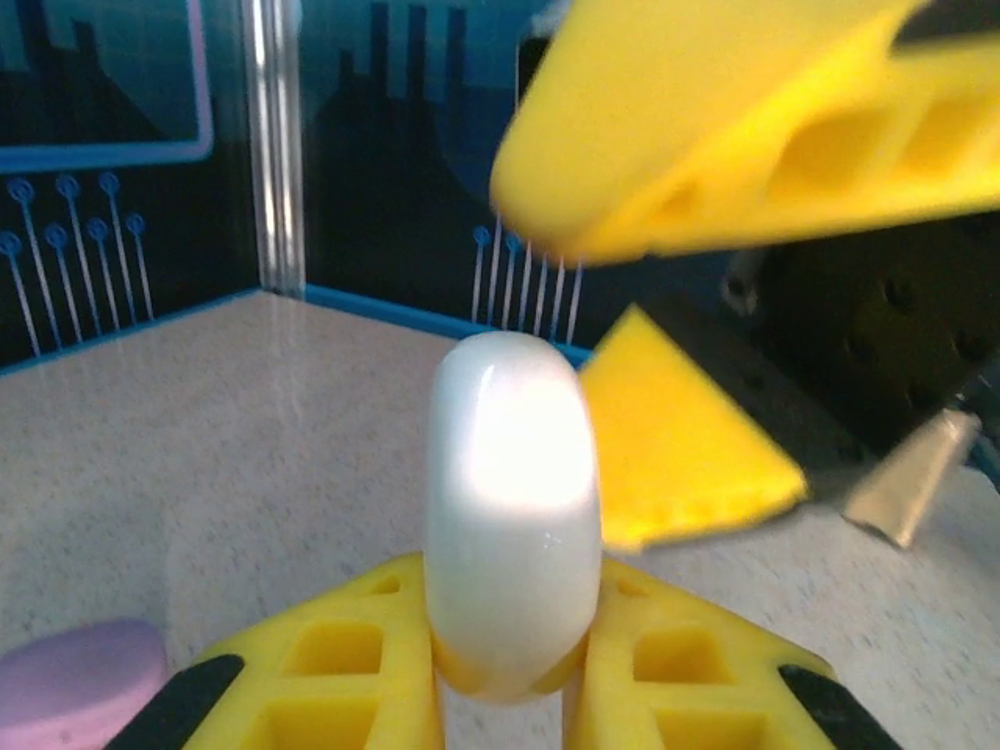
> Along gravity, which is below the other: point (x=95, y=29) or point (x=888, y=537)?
point (x=888, y=537)
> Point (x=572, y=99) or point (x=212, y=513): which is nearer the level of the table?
point (x=212, y=513)
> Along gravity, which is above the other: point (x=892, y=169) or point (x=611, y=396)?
point (x=892, y=169)
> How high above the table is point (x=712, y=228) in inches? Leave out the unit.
8.4
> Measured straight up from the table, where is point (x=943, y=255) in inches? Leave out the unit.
8.1
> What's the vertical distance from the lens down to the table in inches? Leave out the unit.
8.8
